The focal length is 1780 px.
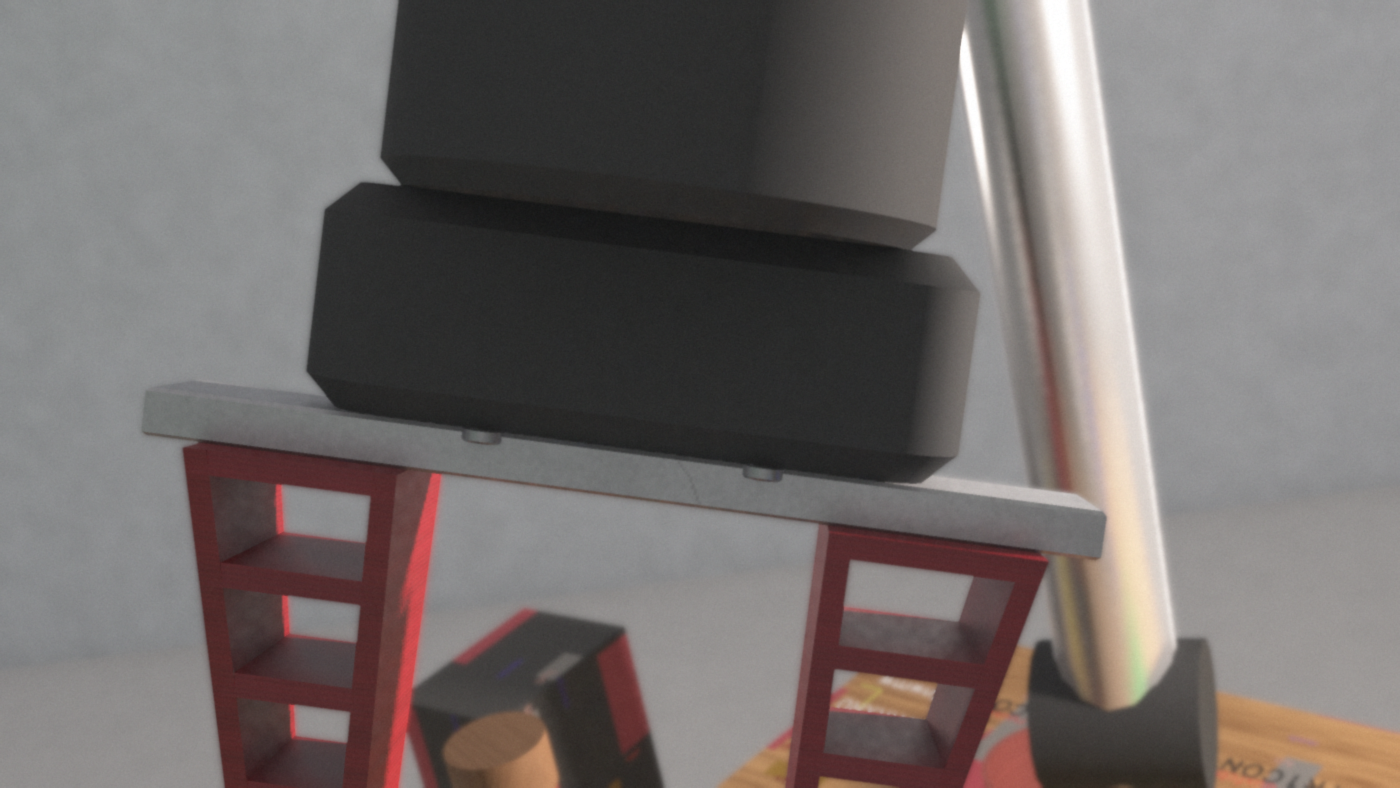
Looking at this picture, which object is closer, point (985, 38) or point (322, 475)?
point (322, 475)

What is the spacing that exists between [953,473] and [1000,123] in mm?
2471

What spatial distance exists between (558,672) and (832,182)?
2.110ft

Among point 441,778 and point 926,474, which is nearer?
point 926,474

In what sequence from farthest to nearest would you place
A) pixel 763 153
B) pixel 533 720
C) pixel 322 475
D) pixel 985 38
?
pixel 985 38 > pixel 533 720 > pixel 322 475 > pixel 763 153

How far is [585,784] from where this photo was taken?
2.715ft

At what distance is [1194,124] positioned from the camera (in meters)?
2.746

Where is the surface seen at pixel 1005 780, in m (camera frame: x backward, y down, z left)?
(-0.862, 0.187, -0.148)

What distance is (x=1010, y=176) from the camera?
1.888 feet

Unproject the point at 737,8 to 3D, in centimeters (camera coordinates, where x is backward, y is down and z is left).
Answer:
(-18.6, -4.0, -0.4)

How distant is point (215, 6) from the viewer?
2.854 meters

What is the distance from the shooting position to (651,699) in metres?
2.773

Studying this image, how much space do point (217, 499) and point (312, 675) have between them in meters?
0.025

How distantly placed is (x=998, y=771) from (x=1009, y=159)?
0.386 m

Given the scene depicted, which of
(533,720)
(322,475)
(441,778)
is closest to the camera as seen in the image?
(322,475)

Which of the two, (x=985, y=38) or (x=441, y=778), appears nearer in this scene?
(x=985, y=38)

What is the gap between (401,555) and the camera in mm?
218

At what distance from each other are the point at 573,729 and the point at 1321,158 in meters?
2.236

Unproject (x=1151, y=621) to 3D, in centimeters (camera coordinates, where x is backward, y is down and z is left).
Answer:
(-64.2, 8.2, -16.3)

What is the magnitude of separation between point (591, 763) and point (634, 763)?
0.104ft

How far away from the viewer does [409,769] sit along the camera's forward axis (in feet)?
8.941

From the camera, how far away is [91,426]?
3163 millimetres

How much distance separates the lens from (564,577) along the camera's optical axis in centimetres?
316.7
